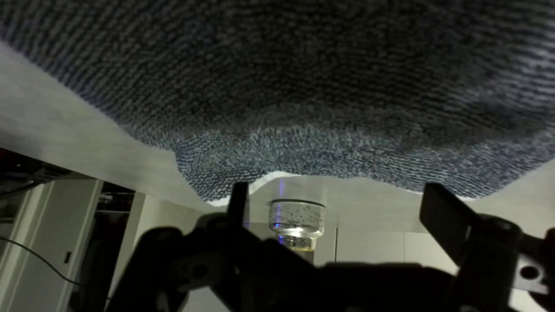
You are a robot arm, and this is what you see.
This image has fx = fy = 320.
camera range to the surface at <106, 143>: 29.3 cm
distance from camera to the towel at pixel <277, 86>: 12.7 cm
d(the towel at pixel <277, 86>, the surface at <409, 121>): 6.2 cm
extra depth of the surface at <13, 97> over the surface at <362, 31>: 11.7 cm
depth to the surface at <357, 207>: 45.0 cm
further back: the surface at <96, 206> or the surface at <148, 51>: The surface at <96, 206>
